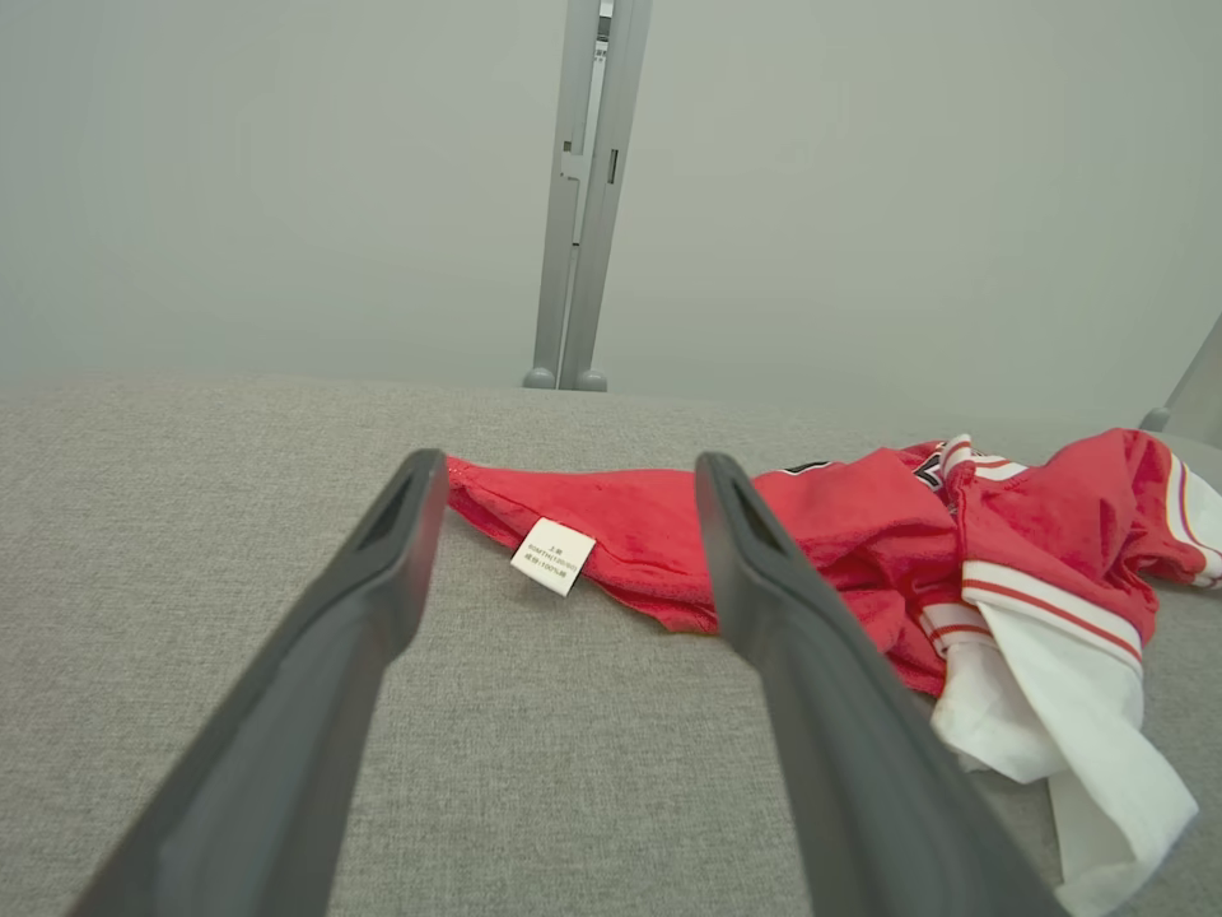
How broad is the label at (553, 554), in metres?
0.025 metres

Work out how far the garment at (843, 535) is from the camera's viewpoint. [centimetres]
23.9 centimetres

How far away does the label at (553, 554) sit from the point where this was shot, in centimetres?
25.0 centimetres

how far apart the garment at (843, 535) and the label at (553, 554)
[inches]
4.5 inches

